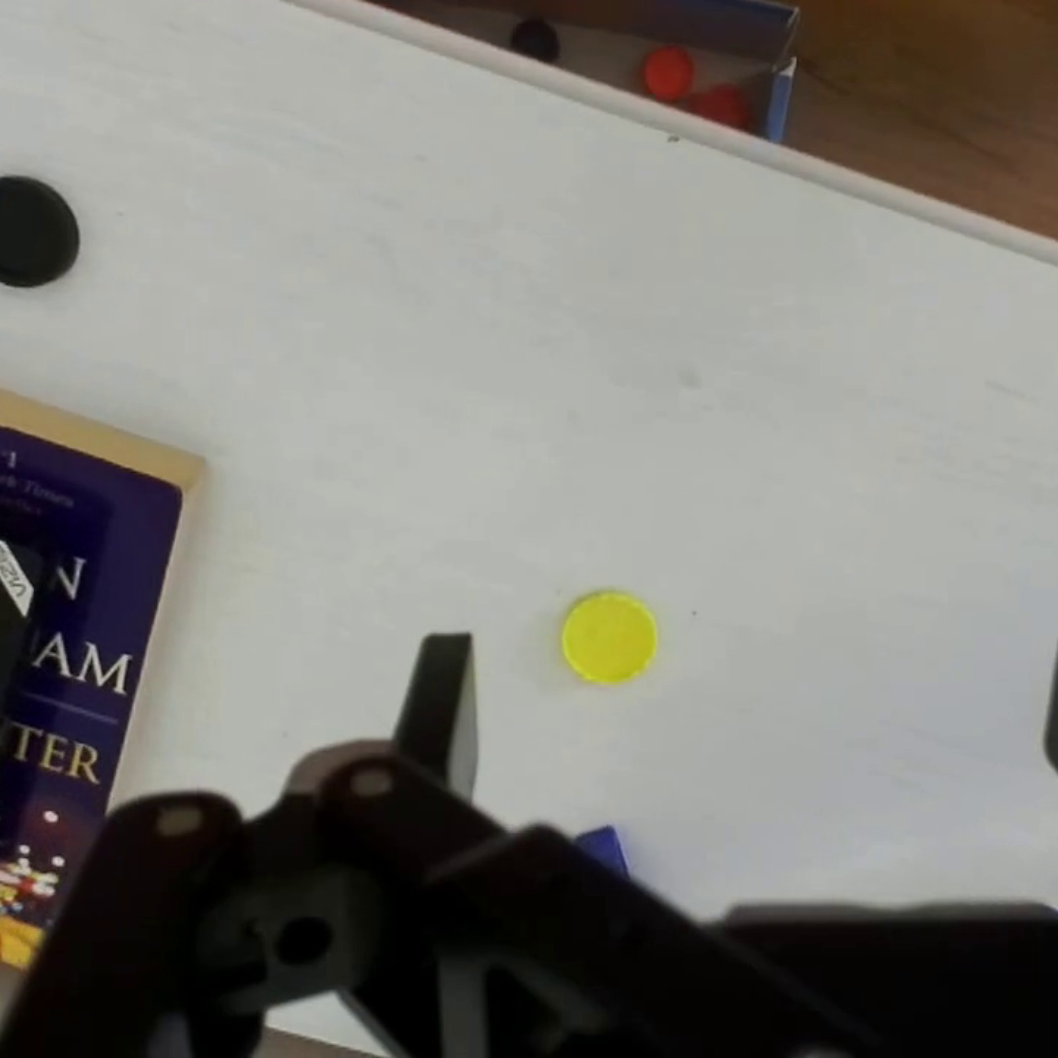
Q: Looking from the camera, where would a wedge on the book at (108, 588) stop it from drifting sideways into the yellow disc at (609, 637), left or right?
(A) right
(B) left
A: (A)
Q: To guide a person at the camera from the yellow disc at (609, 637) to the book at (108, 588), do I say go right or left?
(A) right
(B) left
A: (B)
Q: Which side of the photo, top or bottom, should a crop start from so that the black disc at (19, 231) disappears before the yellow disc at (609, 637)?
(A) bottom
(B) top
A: (B)
